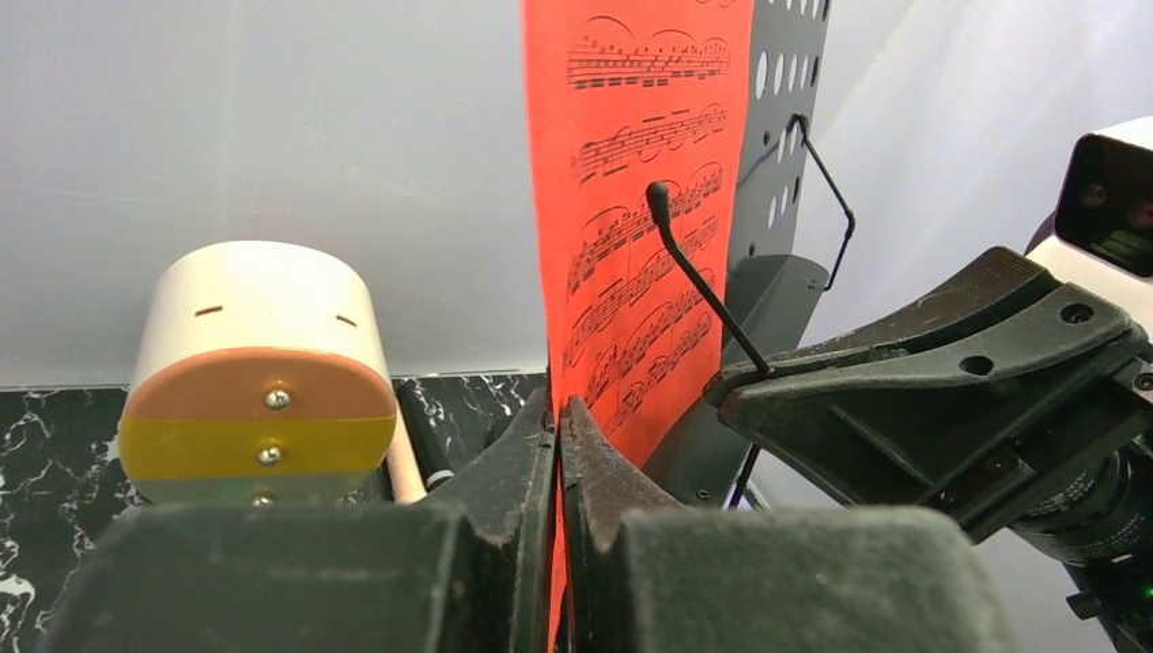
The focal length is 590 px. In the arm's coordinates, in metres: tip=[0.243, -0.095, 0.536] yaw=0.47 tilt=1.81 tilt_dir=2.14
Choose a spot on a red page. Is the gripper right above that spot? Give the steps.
Red page: pixel (634, 64)
Going straight down, the gripper lands at: (556, 402)
Offset right in the picture ≈ -0.008 m (measured in the arm's xy plane; from this camera angle, the point appears right of the landing spot)
Offset up in the picture ≈ 0.057 m
Picture right, in the arm's axes = (cos(yaw), sin(yaw)) = (cos(0.47), sin(0.47)) = (0.892, 0.453)
Picture up, in the arm's axes = (-sin(yaw), cos(yaw)) = (-0.453, 0.892)
Move = offset right × picture right + offset up × picture up = -0.008 × (0.892, 0.453) + 0.057 × (-0.453, 0.892) = (-0.033, 0.047) m
Target = tip + move = (0.243, -0.095) + (-0.033, 0.047) = (0.210, -0.048) m
Distance to move = √((-0.033)² + 0.047²) = 0.057 m
Lined up (within 0.02 m)? 0.057 ≥ 0.02, so no
